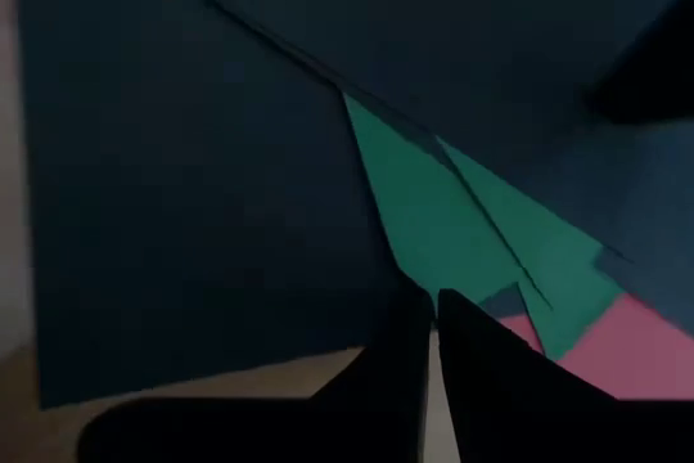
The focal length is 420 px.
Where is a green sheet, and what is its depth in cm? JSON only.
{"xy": [453, 255], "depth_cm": 12.2}
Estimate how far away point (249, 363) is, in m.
0.093
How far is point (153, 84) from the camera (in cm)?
8.2
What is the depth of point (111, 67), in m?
0.078
